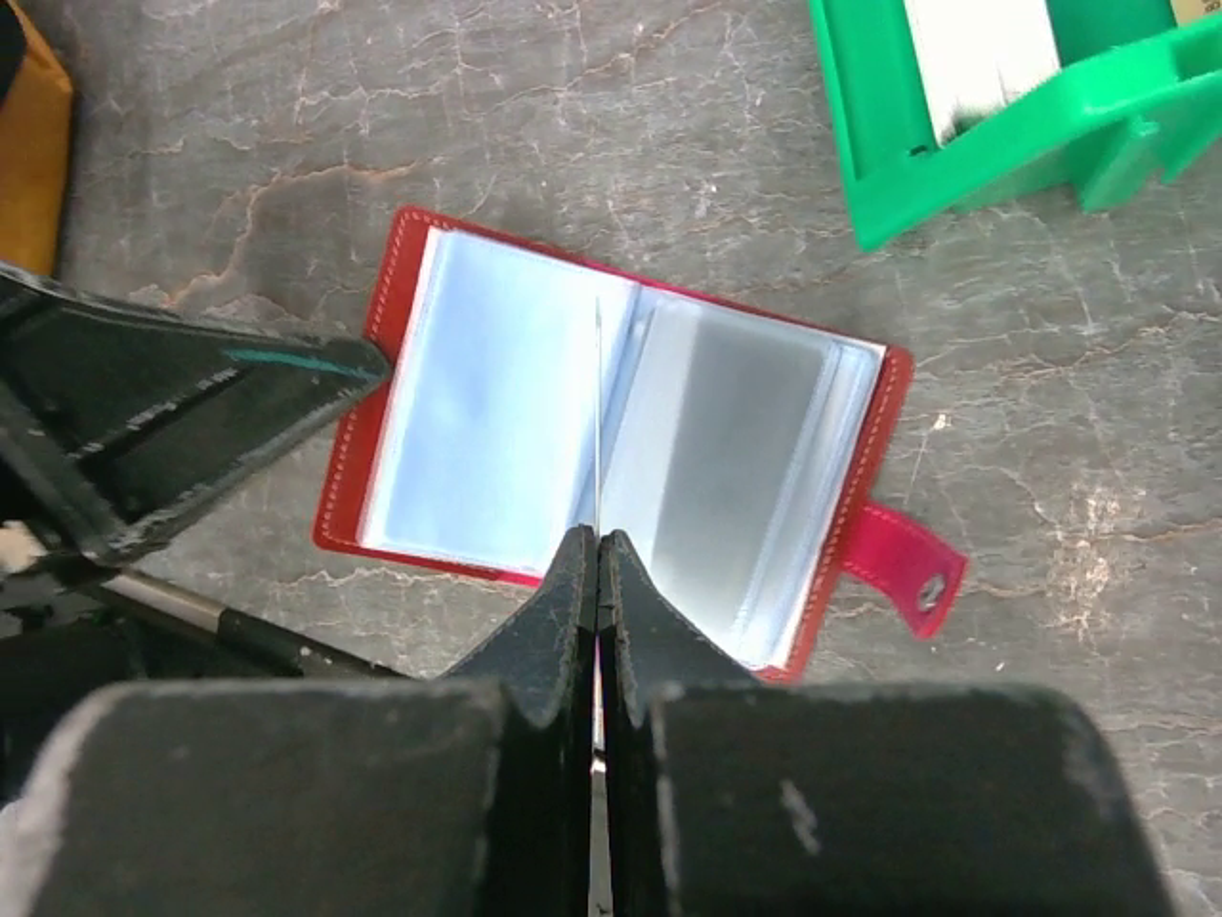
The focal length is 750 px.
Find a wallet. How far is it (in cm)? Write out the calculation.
Pixel: (566, 392)
Opposite edges: (389, 384), (949, 546)
Size in the image = √((949 − 389)² + (546 − 384)²) = 583 px
True size ≈ 16.1 cm
Distance = focal length × true size / size in the image = 750 × 16.1 / 583 = 20.7 cm
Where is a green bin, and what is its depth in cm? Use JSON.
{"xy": [1131, 109], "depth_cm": 11.8}
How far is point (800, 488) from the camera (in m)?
0.208
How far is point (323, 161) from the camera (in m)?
0.284
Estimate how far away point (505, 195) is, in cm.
25.3
